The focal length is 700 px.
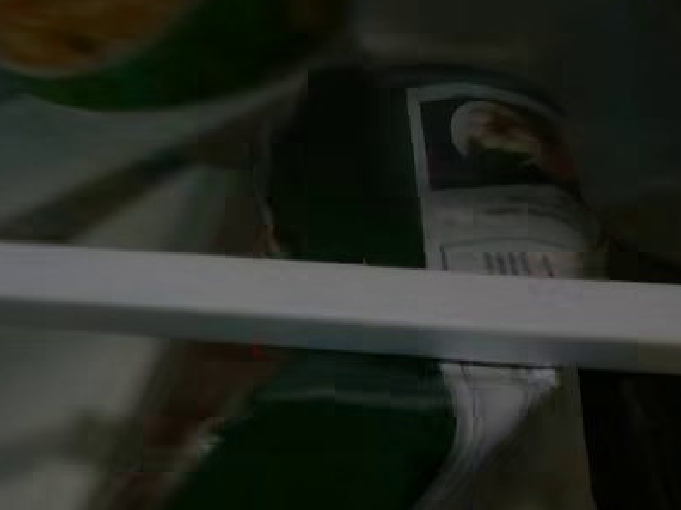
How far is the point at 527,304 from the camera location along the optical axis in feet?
0.223

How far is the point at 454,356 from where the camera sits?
0.069 metres

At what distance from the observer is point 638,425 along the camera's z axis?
0.067 metres

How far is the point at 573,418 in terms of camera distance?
75 mm

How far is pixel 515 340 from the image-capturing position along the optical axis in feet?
0.220

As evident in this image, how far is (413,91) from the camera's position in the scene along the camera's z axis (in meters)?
0.116

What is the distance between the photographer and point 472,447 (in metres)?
0.075

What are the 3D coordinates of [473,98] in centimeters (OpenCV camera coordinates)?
(2.3, -2.7, 11.5)

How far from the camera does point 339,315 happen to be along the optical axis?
0.064 m

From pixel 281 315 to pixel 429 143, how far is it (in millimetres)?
54

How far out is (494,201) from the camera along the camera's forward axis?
0.330 feet

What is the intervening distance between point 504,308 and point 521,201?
1.46 inches

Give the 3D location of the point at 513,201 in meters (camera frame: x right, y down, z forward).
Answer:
(0.026, -0.008, 0.101)

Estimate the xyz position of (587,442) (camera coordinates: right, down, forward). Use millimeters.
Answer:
(27, 20, 73)
